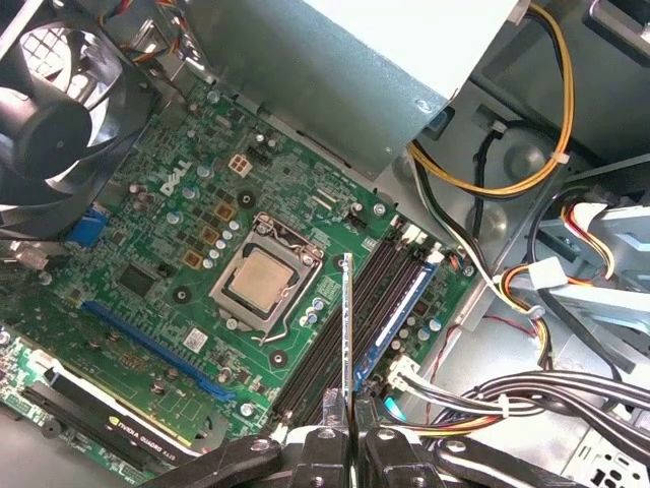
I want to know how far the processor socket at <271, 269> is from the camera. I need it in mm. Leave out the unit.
260

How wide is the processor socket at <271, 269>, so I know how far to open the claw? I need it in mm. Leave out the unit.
50

